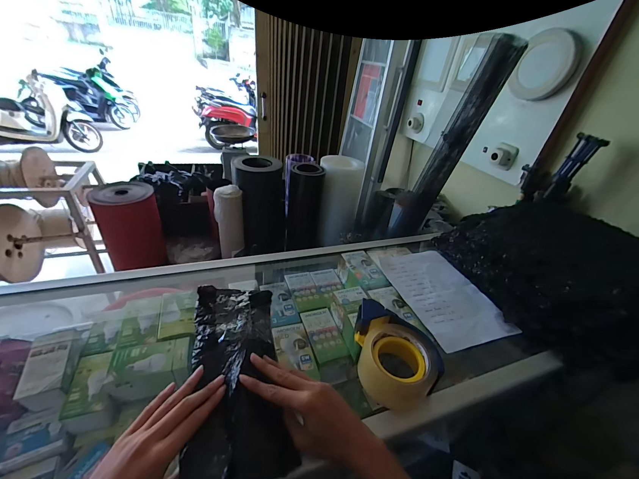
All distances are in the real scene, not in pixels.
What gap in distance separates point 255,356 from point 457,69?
4.868 feet

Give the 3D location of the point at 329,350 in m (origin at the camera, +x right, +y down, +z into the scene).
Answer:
(0.018, 0.203, 0.506)

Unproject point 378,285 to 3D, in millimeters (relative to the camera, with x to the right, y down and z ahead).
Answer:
(123, 96, 574)

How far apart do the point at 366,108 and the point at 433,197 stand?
4.060 ft

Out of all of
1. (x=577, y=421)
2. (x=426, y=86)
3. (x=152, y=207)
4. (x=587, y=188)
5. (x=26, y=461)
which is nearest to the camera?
(x=26, y=461)

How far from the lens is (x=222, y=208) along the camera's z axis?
1.238 metres

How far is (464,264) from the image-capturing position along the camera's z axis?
0.632m

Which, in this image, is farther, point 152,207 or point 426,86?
point 426,86

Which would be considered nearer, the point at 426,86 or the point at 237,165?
the point at 237,165

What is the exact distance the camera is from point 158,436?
266 mm

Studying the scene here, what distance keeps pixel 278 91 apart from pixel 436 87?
1.267m

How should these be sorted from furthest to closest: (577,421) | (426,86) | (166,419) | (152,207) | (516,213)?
1. (426,86)
2. (152,207)
3. (577,421)
4. (516,213)
5. (166,419)

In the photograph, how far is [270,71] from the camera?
2082 mm

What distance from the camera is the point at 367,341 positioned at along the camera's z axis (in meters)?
0.390

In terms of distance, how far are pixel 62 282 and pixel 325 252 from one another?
528mm

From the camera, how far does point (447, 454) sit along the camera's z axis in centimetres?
67.7

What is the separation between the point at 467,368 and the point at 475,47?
1271 millimetres

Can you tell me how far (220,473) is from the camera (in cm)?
25.4

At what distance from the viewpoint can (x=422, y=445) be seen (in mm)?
714

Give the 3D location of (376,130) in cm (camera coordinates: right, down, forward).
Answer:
(36.2, -68.8, 174.7)

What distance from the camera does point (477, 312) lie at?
539mm

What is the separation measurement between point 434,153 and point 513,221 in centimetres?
29.4

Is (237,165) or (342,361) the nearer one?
(342,361)
